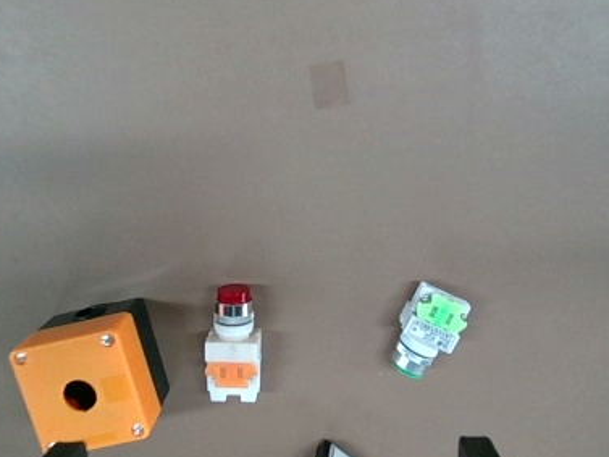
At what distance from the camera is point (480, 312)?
45.0cm

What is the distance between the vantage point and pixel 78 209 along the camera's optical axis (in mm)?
437

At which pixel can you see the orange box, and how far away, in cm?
(99, 380), 39.7 cm

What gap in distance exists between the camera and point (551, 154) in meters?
0.424

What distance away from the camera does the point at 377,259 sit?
44.3 cm

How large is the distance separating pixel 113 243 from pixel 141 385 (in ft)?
0.331

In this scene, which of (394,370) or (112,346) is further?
(394,370)

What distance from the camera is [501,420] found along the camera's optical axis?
46.9 cm

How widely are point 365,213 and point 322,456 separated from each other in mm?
182

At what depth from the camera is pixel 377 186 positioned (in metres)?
0.431

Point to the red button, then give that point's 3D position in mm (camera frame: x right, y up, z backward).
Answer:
(235, 344), at (-47, -79, -428)

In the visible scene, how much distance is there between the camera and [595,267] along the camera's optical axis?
442 mm

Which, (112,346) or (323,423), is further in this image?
(323,423)

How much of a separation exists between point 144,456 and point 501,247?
0.308 metres

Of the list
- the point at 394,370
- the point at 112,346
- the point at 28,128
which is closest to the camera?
the point at 112,346

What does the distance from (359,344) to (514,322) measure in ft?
0.373

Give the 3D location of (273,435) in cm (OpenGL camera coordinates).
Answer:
(-2.3, -15.6, -47.5)

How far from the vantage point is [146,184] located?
43.2cm

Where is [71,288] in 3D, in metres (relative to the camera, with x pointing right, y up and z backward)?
(-0.166, -0.043, -0.450)
